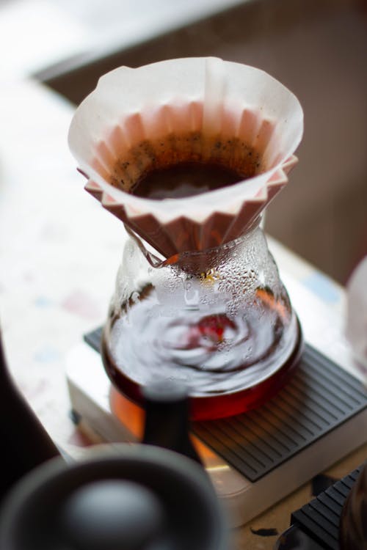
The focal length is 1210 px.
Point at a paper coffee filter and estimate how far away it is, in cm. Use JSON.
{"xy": [186, 133], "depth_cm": 65.7}
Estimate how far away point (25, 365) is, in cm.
77.8
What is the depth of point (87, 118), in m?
0.624
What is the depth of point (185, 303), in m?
0.656
